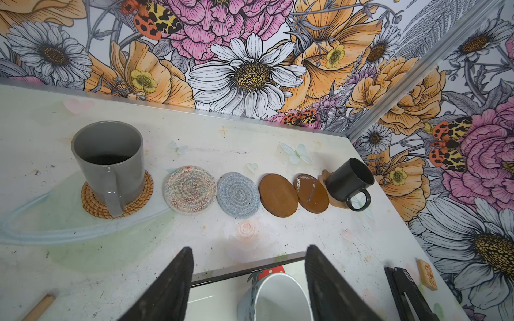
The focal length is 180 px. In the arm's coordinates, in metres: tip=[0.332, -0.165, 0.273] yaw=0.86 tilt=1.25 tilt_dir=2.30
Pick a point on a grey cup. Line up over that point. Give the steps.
Grey cup: pixel (108, 143)
Where the gripper would land: (184, 311)
Gap right in the picture ~ -0.174 m
Gap up in the picture ~ 0.187 m
Picture right, in the arm's axes = (cos(yaw), sin(yaw)) = (cos(0.86), sin(0.86)) = (0.652, 0.758)
Picture up, in the arm's axes = (-sin(yaw), cos(yaw)) = (-0.758, 0.652)
Move = gap right * picture right + gap up * picture up = -0.174 * (0.652, 0.758) + 0.187 * (-0.758, 0.652) = (-0.255, -0.010) m
Goal = tip + move = (0.332, -0.165) + (-0.255, -0.010) = (0.077, -0.175) m
Distance to move = sqrt((-0.255)**2 + (-0.010)**2) = 0.255 m
Lined up before the move (within 0.02 m)? 0.255 >= 0.02, so no
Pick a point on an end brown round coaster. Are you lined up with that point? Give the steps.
End brown round coaster: pixel (313, 195)
Where the gripper would land: (184, 311)
Gap right in the picture ~ 0.286 m
Gap up in the picture ~ 0.235 m
Picture right, in the arm's axes = (cos(yaw), sin(yaw)) = (cos(0.86), sin(0.86)) = (0.652, 0.758)
Picture up, in the arm's axes = (-sin(yaw), cos(yaw)) = (-0.758, 0.652)
Move = gap right * picture right + gap up * picture up = 0.286 * (0.652, 0.758) + 0.235 * (-0.758, 0.652) = (0.008, 0.370) m
Goal = tip + move = (0.332, -0.165) + (0.008, 0.370) = (0.340, 0.205) m
Distance to move = sqrt(0.008**2 + 0.370**2) = 0.370 m
Lined up (within 0.02 m)? 0.370 >= 0.02, so no
